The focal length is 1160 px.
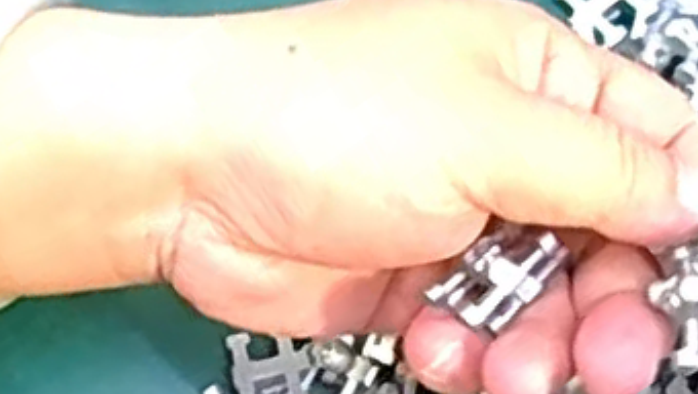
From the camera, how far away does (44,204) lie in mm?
213

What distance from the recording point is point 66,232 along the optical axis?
0.217 metres

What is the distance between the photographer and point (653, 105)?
0.755 feet

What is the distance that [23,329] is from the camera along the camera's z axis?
0.922 ft

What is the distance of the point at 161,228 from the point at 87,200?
0.014m

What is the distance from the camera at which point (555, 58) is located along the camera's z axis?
0.225 m

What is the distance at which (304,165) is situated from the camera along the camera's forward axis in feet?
0.650

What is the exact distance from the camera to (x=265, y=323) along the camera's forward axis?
22.7 centimetres

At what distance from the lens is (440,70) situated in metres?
0.202

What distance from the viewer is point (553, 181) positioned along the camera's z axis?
0.667 ft

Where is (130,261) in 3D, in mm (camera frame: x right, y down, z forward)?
(-42, 12, 221)

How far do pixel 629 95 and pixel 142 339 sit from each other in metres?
0.129

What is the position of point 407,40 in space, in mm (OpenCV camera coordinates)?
(10, -27, 204)

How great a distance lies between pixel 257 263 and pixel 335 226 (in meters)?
0.020

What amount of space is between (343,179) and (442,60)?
1.07 inches

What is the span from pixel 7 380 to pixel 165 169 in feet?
0.326

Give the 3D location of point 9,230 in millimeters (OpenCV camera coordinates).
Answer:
(-64, 6, 217)
